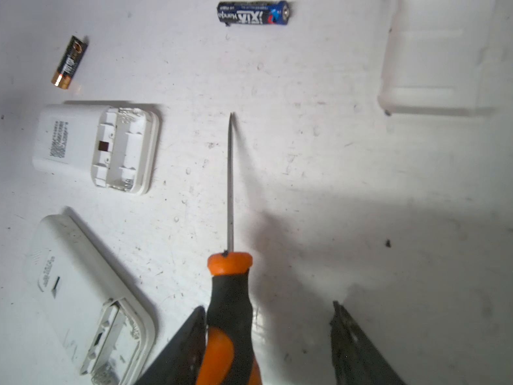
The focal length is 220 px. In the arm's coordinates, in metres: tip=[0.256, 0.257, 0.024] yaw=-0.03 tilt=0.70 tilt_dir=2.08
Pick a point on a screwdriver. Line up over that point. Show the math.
Screwdriver: pixel (229, 369)
Where the gripper would land: (267, 316)
Error right in the image ≈ -0.004 m
Error up in the image ≈ -0.008 m
Image right, in the arm's axes = (cos(yaw), sin(yaw)) = (cos(-0.03), sin(-0.03)) = (1.000, -0.030)
Image up, in the arm's axes = (-sin(yaw), cos(yaw)) = (0.030, 1.000)
Move = error right × image right + error up × image up = -0.004 × (1.000, -0.030) + (-0.008) × (0.030, 1.000) = (-0.004, -0.008) m
Target = tip + move = (0.256, 0.257) + (-0.004, -0.008) = (0.252, 0.249) m
Length of the move = √((-0.004)² + (-0.008)²) = 0.009 m
Lined up before the move (within 0.02 m)? 0.009 < 0.02, so yes
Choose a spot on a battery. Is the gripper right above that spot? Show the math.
Battery: pixel (242, 12)
Where the gripper would land: (267, 316)
Error right in the image ≈ -0.016 m
Error up in the image ≈ 0.144 m
Image right, in the arm's axes = (cos(yaw), sin(yaw)) = (cos(-0.03), sin(-0.03)) = (1.000, -0.030)
Image up, in the arm's axes = (-sin(yaw), cos(yaw)) = (0.030, 1.000)
Move = error right × image right + error up × image up = -0.016 × (1.000, -0.030) + 0.144 × (0.030, 1.000) = (-0.012, 0.144) m
Target = tip + move = (0.256, 0.257) + (-0.012, 0.144) = (0.244, 0.401) m
Length of the move = √((-0.012)² + 0.144²) = 0.144 m
Lined up (within 0.02 m)? 0.144 ≥ 0.02, so no
